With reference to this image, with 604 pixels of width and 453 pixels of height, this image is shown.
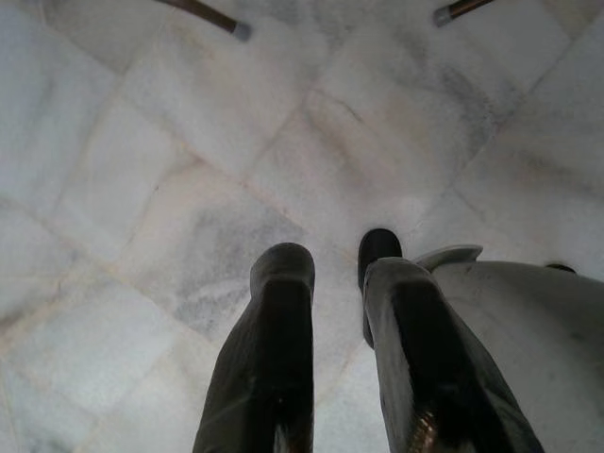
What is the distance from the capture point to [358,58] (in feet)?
2.070

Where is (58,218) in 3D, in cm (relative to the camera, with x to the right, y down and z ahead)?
(-44.5, -1.3, 67.4)

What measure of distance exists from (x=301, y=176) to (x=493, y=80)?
35.3cm

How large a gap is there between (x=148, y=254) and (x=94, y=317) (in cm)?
15.3

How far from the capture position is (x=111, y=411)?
675 mm

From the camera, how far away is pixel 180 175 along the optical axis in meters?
0.656

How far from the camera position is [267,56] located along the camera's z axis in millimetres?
640

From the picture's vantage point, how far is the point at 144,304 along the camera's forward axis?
0.666 meters

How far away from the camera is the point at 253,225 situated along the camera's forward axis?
2.129 feet

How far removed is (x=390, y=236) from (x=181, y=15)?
52.0cm

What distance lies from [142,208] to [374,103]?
43.9 centimetres

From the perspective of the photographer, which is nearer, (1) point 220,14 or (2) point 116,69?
(1) point 220,14

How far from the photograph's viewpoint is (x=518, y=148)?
2.021ft

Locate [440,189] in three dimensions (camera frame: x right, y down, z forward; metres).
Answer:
(0.223, -0.060, 0.626)

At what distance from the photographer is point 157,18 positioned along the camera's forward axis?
65.1 cm

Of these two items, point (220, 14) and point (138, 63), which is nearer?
point (220, 14)

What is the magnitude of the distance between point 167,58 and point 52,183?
304 mm

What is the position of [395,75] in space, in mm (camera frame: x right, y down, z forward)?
(151, -250, 628)

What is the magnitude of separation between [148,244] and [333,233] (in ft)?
1.064

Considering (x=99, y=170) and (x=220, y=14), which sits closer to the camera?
(x=220, y=14)

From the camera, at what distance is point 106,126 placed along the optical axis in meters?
0.663
